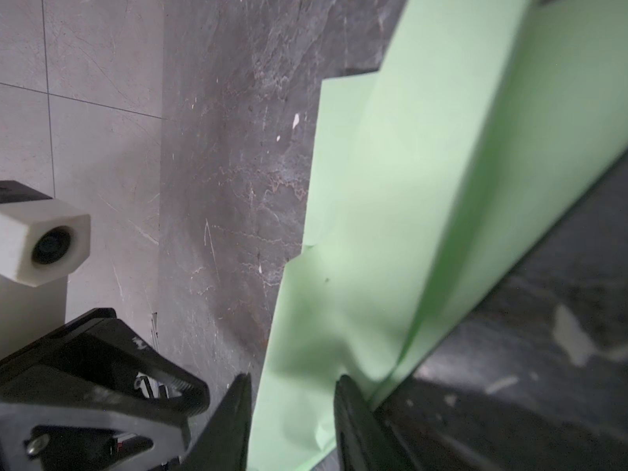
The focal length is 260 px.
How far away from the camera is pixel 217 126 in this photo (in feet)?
0.695

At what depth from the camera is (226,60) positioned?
192 mm

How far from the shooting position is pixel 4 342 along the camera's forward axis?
119mm

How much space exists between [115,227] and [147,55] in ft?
1.111

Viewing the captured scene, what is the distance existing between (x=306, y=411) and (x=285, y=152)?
107 millimetres

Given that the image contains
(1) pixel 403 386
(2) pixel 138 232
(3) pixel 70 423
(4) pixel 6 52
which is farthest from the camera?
(2) pixel 138 232

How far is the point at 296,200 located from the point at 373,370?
7.2 centimetres

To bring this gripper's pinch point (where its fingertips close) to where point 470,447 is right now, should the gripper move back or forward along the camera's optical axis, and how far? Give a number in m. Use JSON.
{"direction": "back", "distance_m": 0.029}

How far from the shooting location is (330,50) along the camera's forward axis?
10.2 centimetres

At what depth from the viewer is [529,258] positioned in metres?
0.057

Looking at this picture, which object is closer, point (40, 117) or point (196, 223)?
point (196, 223)

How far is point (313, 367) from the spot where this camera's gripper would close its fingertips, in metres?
0.011

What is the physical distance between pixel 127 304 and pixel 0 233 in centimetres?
62.0

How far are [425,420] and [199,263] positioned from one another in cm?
24.2

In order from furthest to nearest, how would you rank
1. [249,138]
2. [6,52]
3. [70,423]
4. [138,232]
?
[138,232]
[6,52]
[249,138]
[70,423]

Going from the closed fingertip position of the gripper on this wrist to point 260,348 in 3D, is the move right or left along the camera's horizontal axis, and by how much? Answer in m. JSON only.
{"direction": "left", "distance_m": 0.023}

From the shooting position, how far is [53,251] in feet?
0.392

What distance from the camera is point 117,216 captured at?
541 millimetres

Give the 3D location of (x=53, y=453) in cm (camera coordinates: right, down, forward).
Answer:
(-11.9, 9.4, 11.1)

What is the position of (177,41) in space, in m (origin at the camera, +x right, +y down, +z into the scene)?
(-0.185, -0.245, 0.343)

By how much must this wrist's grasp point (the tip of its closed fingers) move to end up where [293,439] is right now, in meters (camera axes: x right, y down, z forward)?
(0.000, 0.030, 0.016)

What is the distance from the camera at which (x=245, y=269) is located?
0.169 meters

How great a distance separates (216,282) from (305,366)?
0.141m

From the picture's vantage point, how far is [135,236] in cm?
57.2

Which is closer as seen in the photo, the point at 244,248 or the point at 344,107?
the point at 344,107

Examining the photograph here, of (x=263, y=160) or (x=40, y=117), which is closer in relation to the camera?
(x=263, y=160)

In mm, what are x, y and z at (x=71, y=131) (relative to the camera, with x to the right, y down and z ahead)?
(-459, -185, 463)
